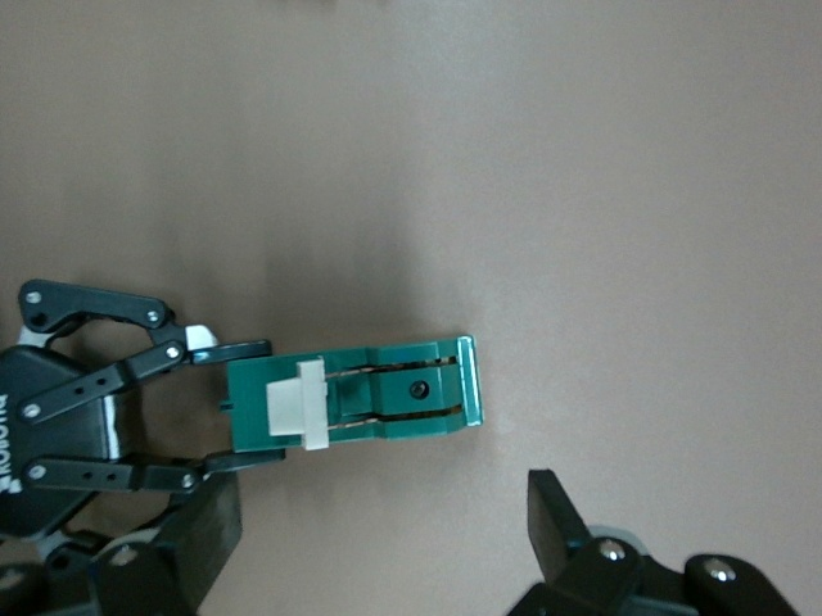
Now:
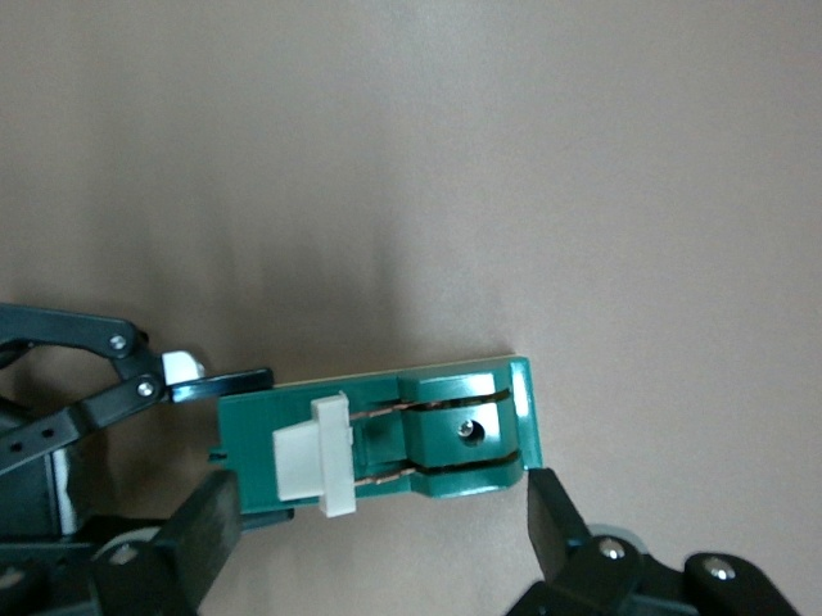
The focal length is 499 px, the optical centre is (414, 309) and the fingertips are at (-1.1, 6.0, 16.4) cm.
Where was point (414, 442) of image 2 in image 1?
[376, 397]
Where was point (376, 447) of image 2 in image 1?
[349, 402]
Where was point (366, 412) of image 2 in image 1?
[339, 372]
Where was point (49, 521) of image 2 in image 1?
[100, 448]
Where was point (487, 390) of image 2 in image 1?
[433, 356]
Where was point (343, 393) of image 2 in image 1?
[321, 357]
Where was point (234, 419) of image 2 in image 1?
[239, 376]
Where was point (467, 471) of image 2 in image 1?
[415, 419]
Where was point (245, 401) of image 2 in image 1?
[248, 364]
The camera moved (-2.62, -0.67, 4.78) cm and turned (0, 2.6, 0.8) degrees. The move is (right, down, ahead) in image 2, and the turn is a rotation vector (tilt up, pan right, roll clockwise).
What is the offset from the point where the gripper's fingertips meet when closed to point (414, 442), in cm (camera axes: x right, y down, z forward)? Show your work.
In image 1: (376, 397)
Lens distortion: small
Corrected for the turn = (376, 397) rotated by (0, -2.6, -0.8) degrees = (354, 398)
Disparity in x = 354 - 414 = -60 px
Pixels from centre = 354 - 414 = -60 px
Depth = (focal length · move right - pixels from centre · move ahead) / disparity = (499 · (-2.62) - (-60) · 4.78) / (-60) = (-1307.38 - (-286.8)) / (-60) = -1020.58 / (-60) = 17.0 cm
Right of the camera = (x - centre x) · depth / focal length = (414 - 414) · 17.0 / 499 = 0.0 cm
Down from the camera = (y - centre y) · depth / focal length = (442 - 309) · 17.0 / 499 = 4.5 cm
From the fingertips = (right, down, depth) - fingertips = (0.0, 4.5, 17.0) - (-1.1, 6.0, 16.4) = (1.1, -1.5, 0.6) cm
Would the fingertips close on that exact spot? maybe
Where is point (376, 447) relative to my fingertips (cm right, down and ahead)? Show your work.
In image 1: (349, 402)
Lens distortion: small
Corrected for the turn = (349, 402) rotated by (0, -2.6, -0.8) degrees = (327, 404)
Disparity in x = 327 - 376 = -49 px
Pixels from centre = 327 - 414 = -87 px
Depth = (focal length · move right - pixels from centre · move ahead) / disparity = (499 · (-2.62) - (-87) · 4.78) / (-49) = (-1307.38 - (-415.86)) / (-49) = -891.52 / (-49) = 18.2 cm
Right of the camera = (x - centre x) · depth / focal length = (376 - 414) · 18.2 / 499 = -1.4 cm
Down from the camera = (y - centre y) · depth / focal length = (447 - 309) · 18.2 / 499 = 5.0 cm
From the fingertips = (right, down, depth) - fingertips = (-1.4, 5.0, 18.2) - (-1.1, 6.0, 16.4) = (-0.3, -1.0, 1.8) cm
Would the fingertips close on that exact spot? no
